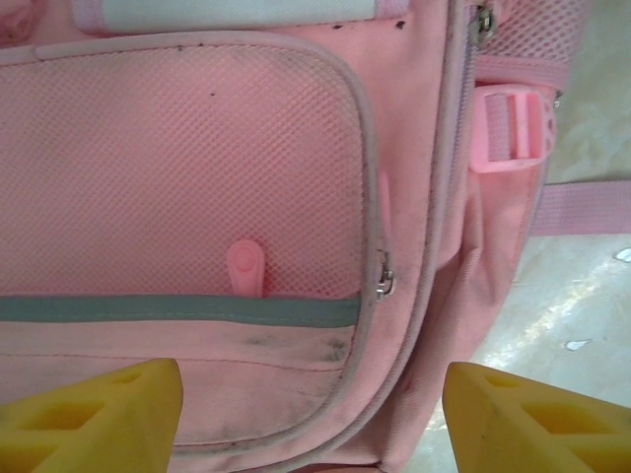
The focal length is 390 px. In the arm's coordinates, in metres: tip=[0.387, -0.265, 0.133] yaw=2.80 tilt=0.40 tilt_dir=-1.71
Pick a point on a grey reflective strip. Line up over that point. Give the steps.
Grey reflective strip: pixel (290, 312)
Spot straight below the gripper: (322, 330)
Offset right in the image: about -0.011 m
Offset up in the image: about 0.005 m
Image right, in the arm's axes = (cos(yaw), sin(yaw)) = (cos(2.80), sin(2.80)) = (-0.942, 0.335)
Image up, in the arm's axes = (-sin(yaw), cos(yaw)) = (-0.335, -0.942)
Move = offset right * image right + offset up * image up = -0.011 * (-0.942, 0.335) + 0.005 * (-0.335, -0.942) = (0.009, -0.008) m
New position = tip + move = (0.387, -0.265) + (0.009, -0.008) = (0.396, -0.273) m
Distance to move = sqrt(0.009^2 + (-0.008)^2) = 0.012 m
Lined up to begin with (within 0.02 m)? 0.012 < 0.02, so yes
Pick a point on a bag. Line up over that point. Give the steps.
Bag: pixel (222, 197)
Spot straight below the gripper: (322, 330)
Offset right in the image: about -0.037 m
Offset up in the image: about 0.046 m
Image right, in the arm's axes = (cos(yaw), sin(yaw)) = (cos(2.80), sin(2.80)) = (-0.942, 0.335)
Image up, in the arm's axes = (-sin(yaw), cos(yaw)) = (-0.335, -0.942)
Move = offset right * image right + offset up * image up = -0.037 * (-0.942, 0.335) + 0.046 * (-0.335, -0.942) = (0.019, -0.056) m
New position = tip + move = (0.387, -0.265) + (0.019, -0.056) = (0.406, -0.321) m
Distance to move = sqrt(0.019^2 + (-0.056)^2) = 0.059 m
Lined up to begin with (within 0.02 m)? 0.059 >= 0.02, so no
